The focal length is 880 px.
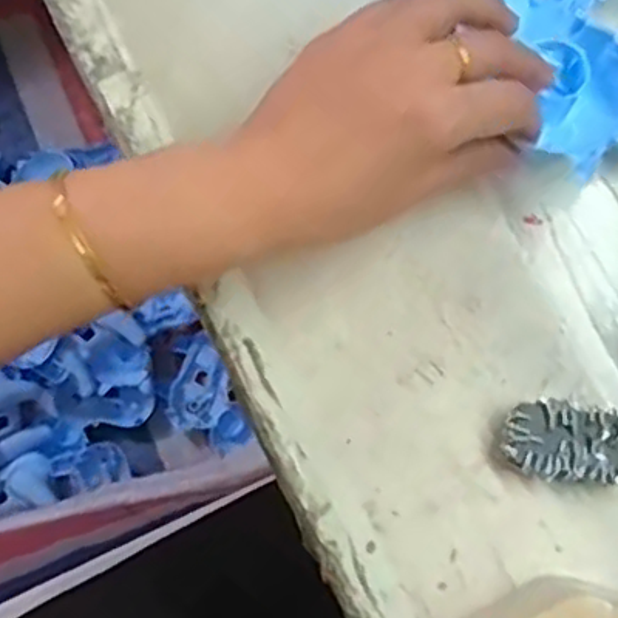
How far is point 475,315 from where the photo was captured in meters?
0.387

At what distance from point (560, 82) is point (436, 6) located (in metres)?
0.087

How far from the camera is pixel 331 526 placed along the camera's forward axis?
362mm

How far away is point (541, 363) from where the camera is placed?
38.0cm

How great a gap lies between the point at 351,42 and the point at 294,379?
0.141 meters

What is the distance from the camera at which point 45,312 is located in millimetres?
327

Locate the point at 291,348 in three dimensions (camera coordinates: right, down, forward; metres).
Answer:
(-0.008, 0.018, 0.385)

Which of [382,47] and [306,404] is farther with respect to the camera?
[306,404]

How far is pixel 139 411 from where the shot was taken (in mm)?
1045

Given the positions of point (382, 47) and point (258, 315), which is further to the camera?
point (258, 315)

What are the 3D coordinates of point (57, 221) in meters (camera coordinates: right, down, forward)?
(-0.091, -0.031, 0.320)

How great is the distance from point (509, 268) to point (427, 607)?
0.499 feet

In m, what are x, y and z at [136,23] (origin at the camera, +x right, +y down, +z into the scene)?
(-0.082, -0.136, 0.426)

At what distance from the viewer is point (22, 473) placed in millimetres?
1012

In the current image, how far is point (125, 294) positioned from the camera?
1.089 feet

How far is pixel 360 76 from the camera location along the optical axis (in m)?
0.333

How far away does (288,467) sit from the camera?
37.0 centimetres

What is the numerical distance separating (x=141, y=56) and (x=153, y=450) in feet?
2.270

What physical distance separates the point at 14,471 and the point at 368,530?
752mm

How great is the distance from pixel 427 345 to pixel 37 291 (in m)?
0.164
